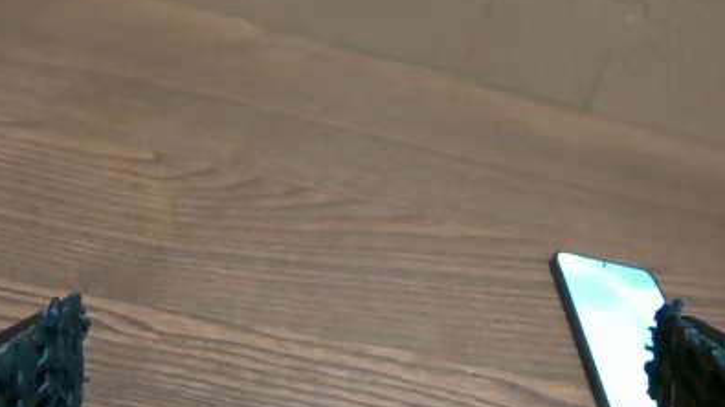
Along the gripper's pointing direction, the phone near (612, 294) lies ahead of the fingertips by 23 cm.
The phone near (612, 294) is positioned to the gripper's right.
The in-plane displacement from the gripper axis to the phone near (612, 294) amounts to 15 cm right and 19 cm down.
